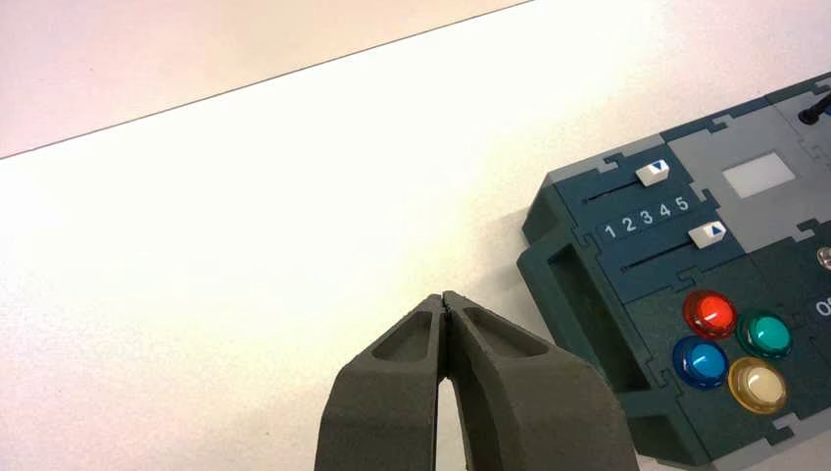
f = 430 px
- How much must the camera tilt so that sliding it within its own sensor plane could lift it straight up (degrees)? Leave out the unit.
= 69
